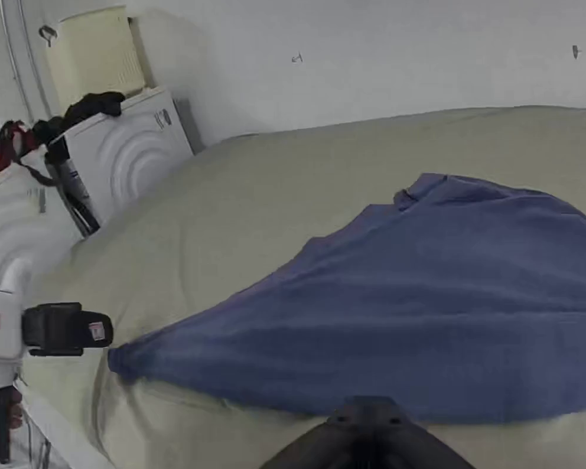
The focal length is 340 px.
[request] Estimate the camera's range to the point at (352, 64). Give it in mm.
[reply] 1081
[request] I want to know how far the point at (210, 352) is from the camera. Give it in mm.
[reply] 345
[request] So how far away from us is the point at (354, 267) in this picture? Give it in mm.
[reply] 365
